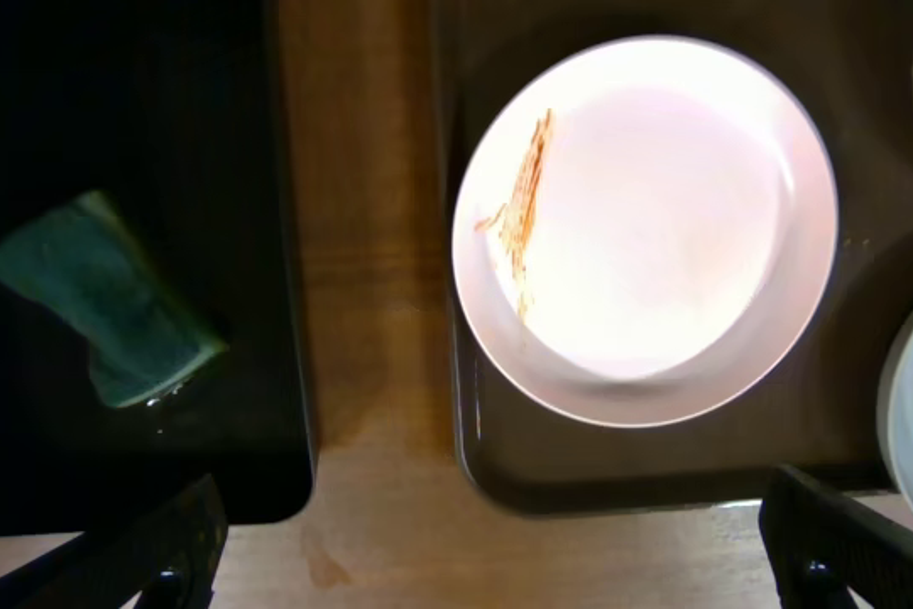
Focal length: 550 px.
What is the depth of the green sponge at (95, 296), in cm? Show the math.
True size ≈ 9.6 cm
Endpoints: (32, 219), (172, 391)
Apparent size = √((172 − 32)² + (391 − 219)²) = 222 px
Depth = focal length × true size ÷ apparent size = 550 × 9.6 ÷ 222 = 23.8 cm
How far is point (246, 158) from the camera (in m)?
0.266
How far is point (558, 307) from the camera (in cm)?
29.2
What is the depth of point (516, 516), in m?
0.317
